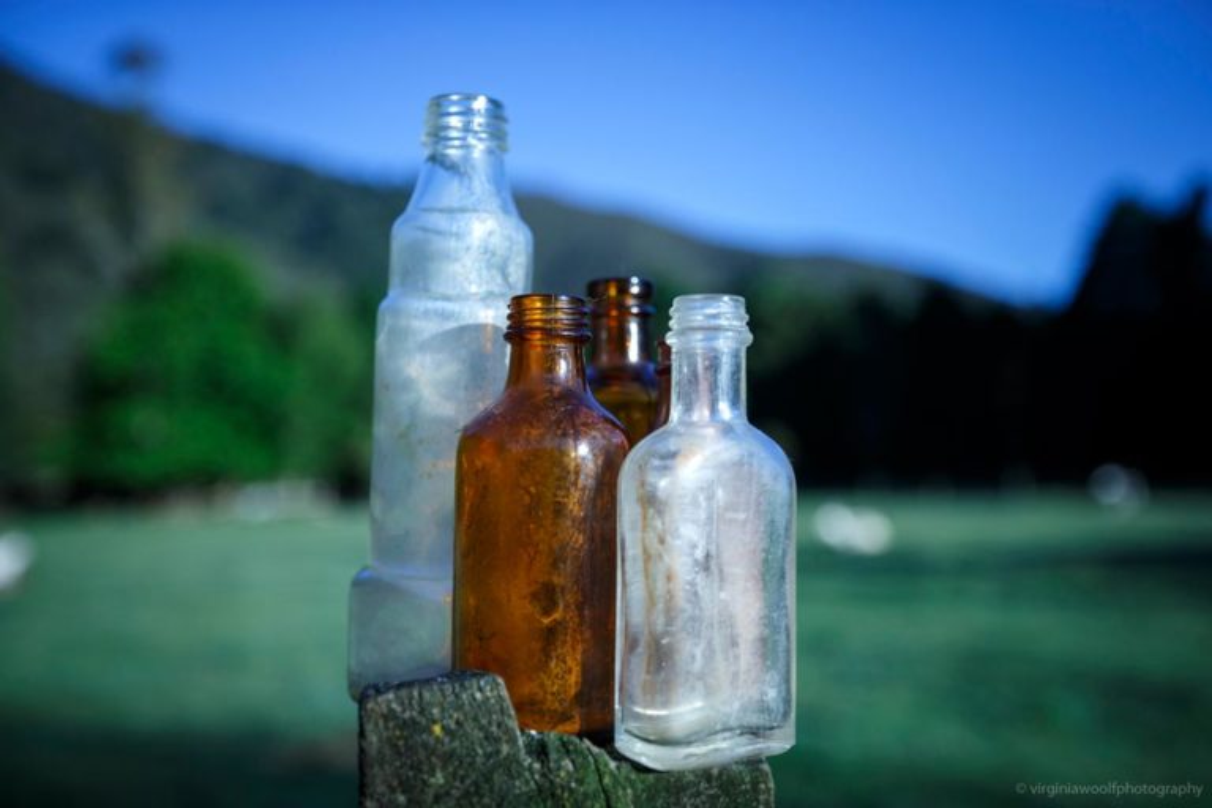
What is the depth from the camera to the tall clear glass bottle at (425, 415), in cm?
43.7
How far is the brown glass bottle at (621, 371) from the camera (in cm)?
46.2
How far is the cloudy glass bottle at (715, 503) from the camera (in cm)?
38.5
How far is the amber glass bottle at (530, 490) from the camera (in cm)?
39.4
